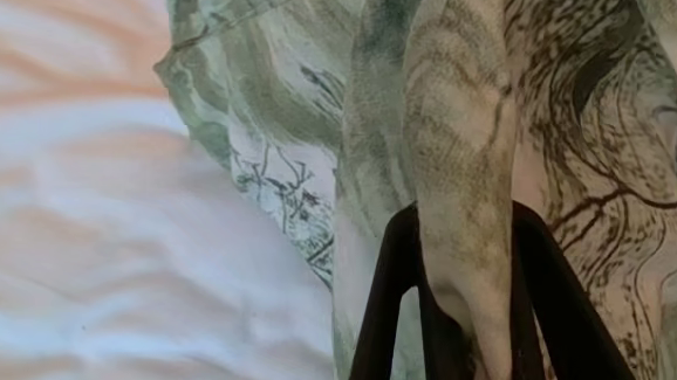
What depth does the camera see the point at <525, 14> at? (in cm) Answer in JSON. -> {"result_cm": 11.9}
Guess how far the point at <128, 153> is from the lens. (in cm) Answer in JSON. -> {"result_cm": 36.3}
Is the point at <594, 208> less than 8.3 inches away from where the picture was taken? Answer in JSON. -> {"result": true}
